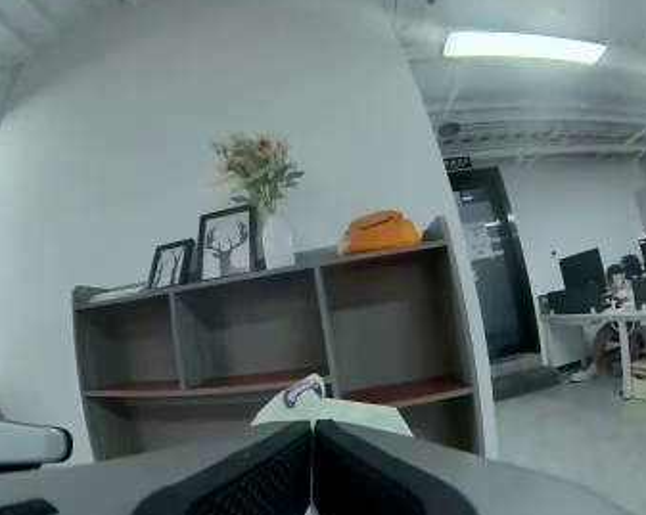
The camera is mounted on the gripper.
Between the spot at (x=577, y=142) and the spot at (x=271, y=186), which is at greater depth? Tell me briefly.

That would be the spot at (x=577, y=142).

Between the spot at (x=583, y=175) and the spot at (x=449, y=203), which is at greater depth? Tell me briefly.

That would be the spot at (x=583, y=175).

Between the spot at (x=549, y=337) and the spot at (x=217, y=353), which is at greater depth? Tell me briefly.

That would be the spot at (x=549, y=337).

